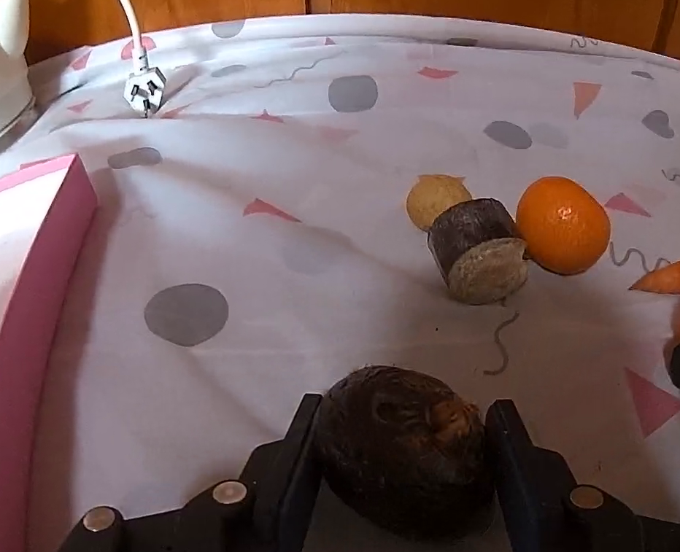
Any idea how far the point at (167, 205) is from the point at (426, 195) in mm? 115
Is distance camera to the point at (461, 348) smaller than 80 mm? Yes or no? no
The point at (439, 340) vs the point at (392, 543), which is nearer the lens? point at (392, 543)
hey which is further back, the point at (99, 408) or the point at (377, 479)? point at (99, 408)
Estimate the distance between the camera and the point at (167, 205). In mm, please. 193
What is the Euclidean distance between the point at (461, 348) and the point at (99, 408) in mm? 118
